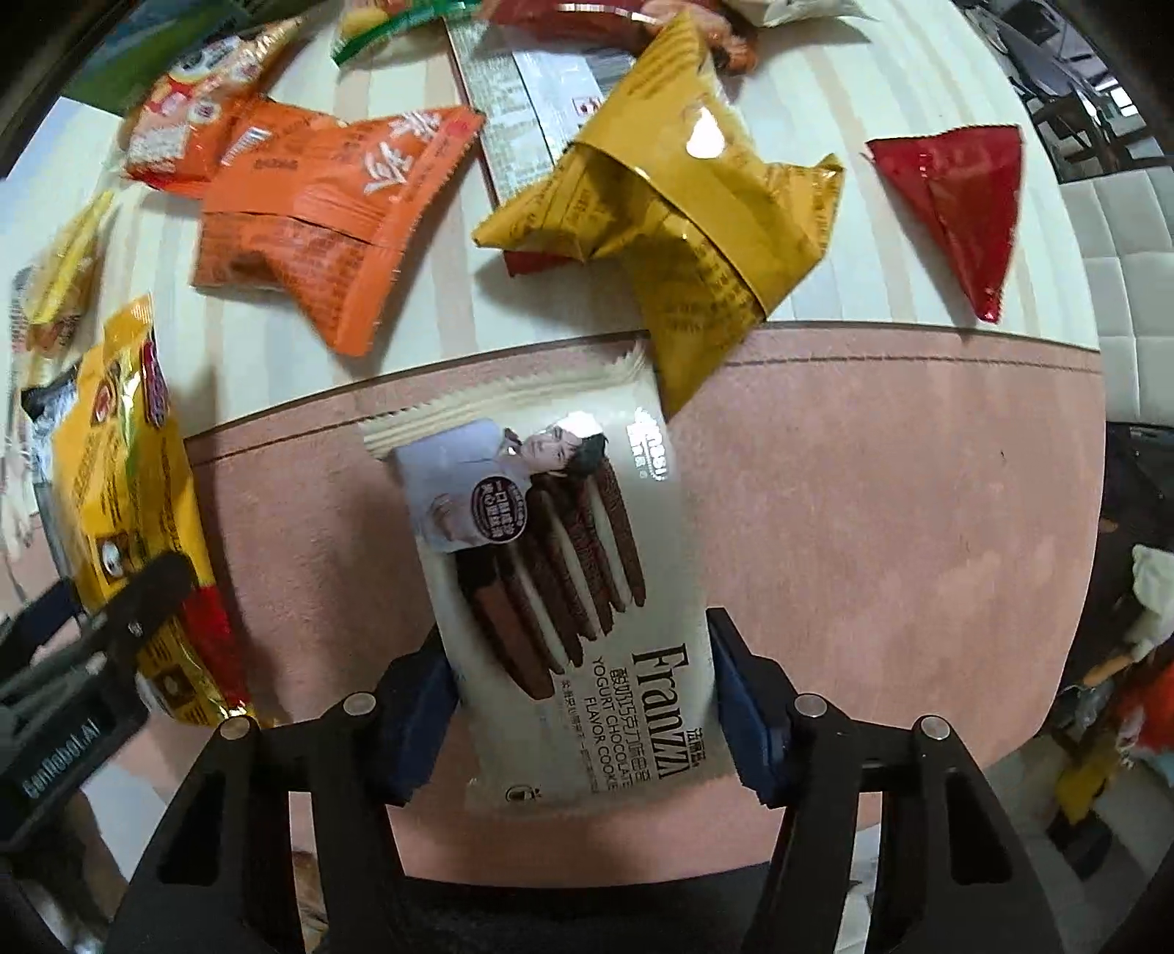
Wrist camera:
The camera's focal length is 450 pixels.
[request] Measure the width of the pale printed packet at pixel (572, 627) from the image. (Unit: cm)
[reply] 5.2 cm
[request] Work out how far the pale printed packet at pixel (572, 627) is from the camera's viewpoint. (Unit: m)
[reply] 0.084 m
